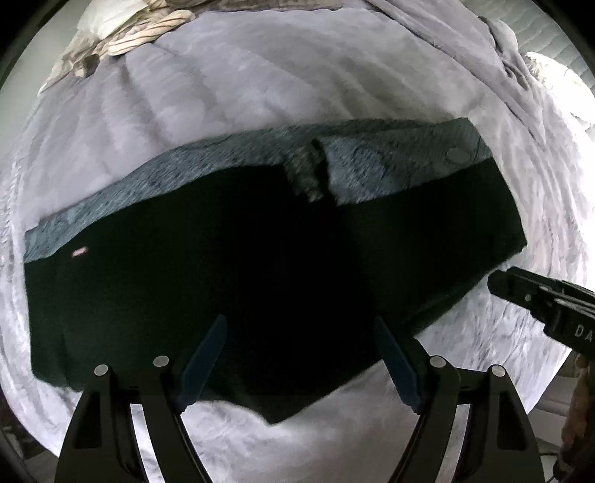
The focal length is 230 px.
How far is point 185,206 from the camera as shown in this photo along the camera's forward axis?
145mm

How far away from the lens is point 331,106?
18.0cm

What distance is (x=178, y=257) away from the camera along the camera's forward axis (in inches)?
5.33

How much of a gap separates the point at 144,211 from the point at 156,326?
0.278ft

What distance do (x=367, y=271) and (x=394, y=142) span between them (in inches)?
4.11

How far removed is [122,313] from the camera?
12.7cm

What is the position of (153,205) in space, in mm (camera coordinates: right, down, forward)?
(-108, -37, 145)

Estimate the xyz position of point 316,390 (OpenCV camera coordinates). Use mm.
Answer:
(12, 87, 128)

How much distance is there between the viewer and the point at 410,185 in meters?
0.150

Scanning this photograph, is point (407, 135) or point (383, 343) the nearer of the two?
point (383, 343)

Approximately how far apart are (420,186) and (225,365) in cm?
18.7

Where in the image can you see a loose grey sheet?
[464,48]

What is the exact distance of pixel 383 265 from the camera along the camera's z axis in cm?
13.9

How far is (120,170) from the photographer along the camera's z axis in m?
0.157

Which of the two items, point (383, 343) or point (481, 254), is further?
point (481, 254)

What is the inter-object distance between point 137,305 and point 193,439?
119 mm

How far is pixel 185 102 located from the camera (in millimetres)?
172

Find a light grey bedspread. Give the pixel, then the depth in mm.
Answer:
(260, 93), 179 mm
